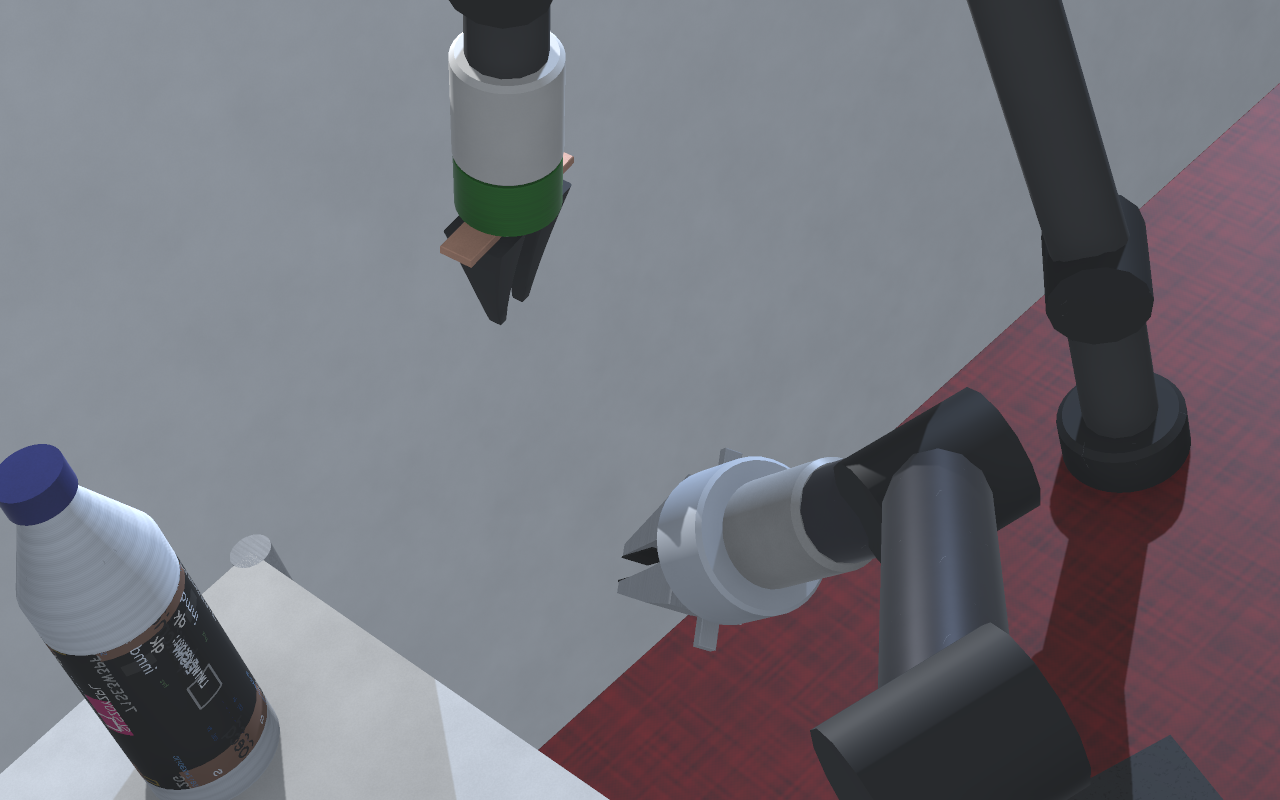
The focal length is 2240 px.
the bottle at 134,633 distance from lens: 2.9ft
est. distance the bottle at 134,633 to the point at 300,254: 1.8ft
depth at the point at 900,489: 3.0ft
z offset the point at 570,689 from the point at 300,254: 1.2ft
